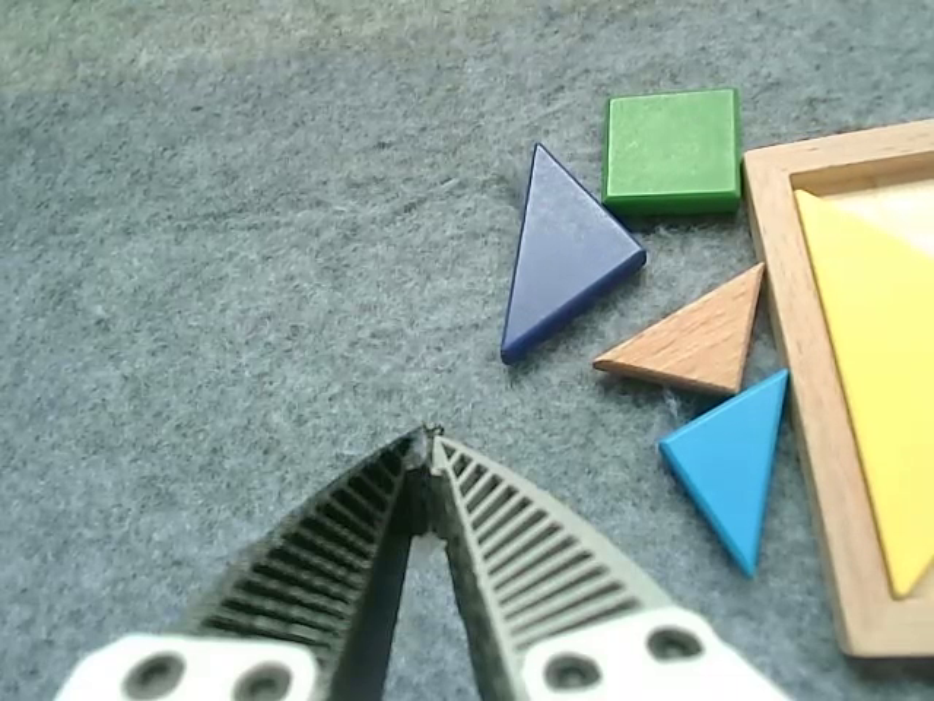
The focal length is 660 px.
[request] Edge to edge, how wide is the green square? Report lengths in centimetres. Answer in JSON.
[reply] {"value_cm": 3.4}
[request] Of the green square and the blue triangle at [733, 457], which has the smaller depth? Answer in JSON.
[reply] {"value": "blue triangle"}
[request] What's the distance to the purple triangle at [562, 253] from the camera position? Report lengths in centimetres. Answer in JSON.
[reply] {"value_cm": 17.3}
